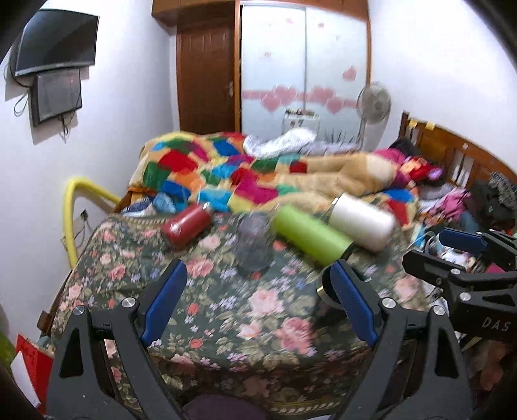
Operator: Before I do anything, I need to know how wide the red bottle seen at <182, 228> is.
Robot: 6.1 centimeters
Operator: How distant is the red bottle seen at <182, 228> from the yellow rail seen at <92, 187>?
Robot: 119.6 centimeters
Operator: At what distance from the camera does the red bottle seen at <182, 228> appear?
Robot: 37.4 centimeters
